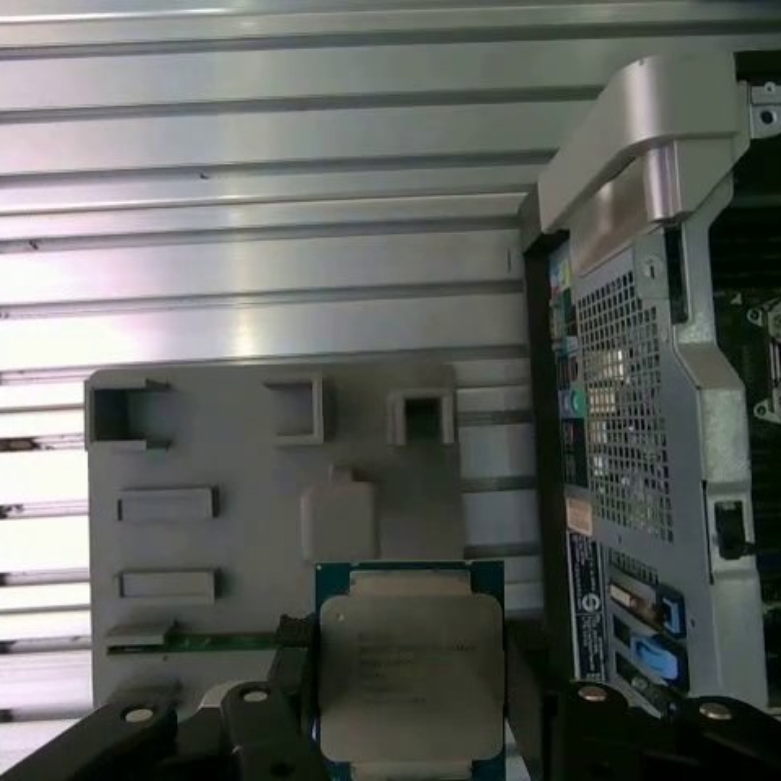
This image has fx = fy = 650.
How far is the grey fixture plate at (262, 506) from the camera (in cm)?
38.1
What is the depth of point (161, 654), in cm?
36.5
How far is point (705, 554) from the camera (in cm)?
22.1
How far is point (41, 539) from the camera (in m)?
0.38
